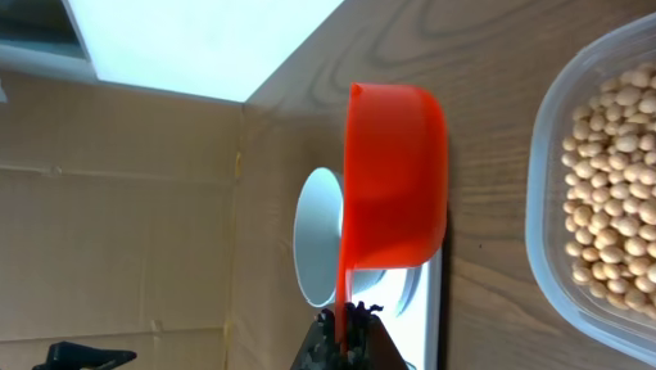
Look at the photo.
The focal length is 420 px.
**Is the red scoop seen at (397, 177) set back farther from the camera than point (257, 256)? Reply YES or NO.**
NO.

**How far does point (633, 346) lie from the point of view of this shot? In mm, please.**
135 mm.

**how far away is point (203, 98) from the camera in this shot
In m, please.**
1.107 m.

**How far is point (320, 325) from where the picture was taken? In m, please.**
0.090 m.

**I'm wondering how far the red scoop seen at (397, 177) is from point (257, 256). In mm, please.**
810 mm.

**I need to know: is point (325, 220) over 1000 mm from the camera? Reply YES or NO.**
NO.

